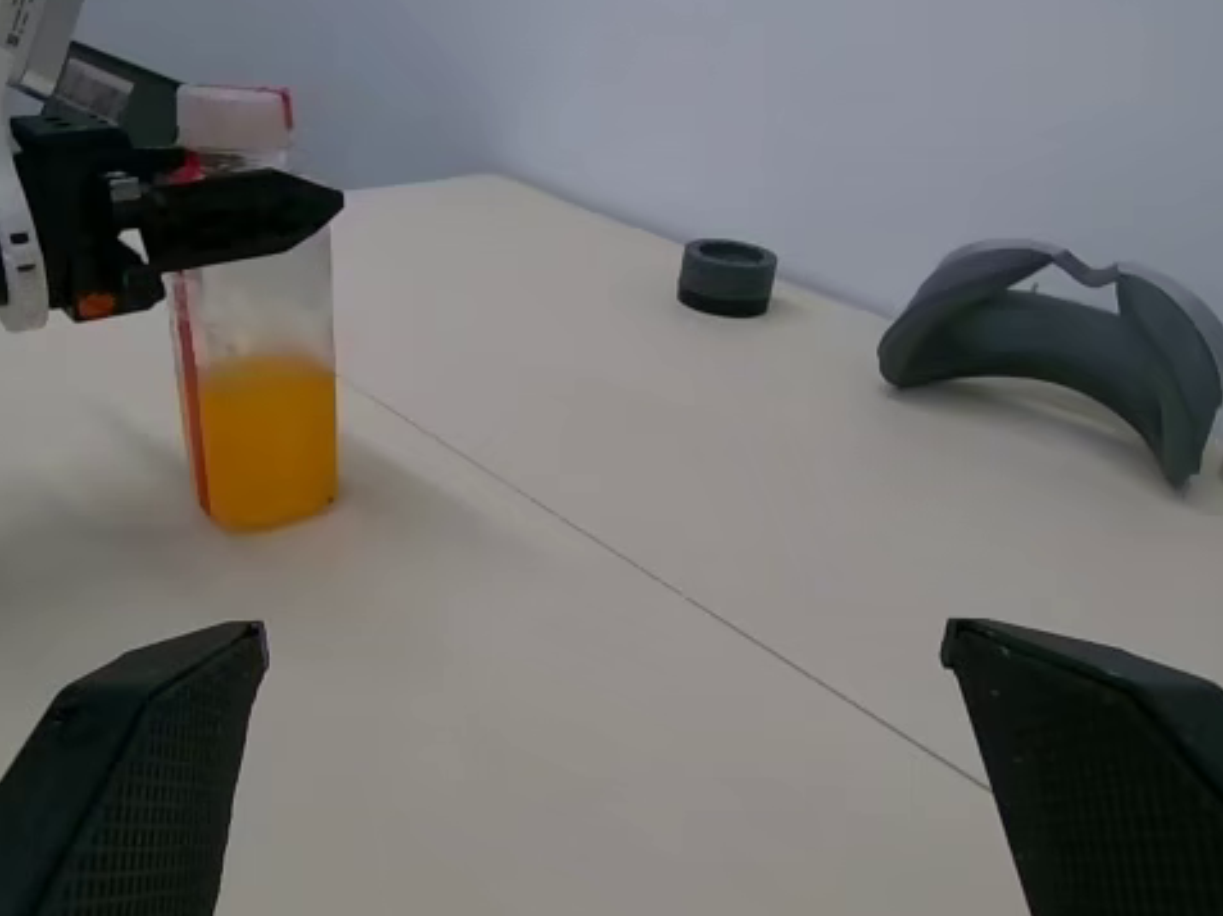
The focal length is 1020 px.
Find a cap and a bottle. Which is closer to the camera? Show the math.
Cap: at (726, 280), depth ≈ 66.1 cm
Bottle: at (252, 324), depth ≈ 35.9 cm
Comparison: 35.9 < 66.1
Closer: bottle
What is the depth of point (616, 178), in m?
0.849
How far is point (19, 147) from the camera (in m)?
0.297
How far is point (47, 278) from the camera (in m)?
0.312
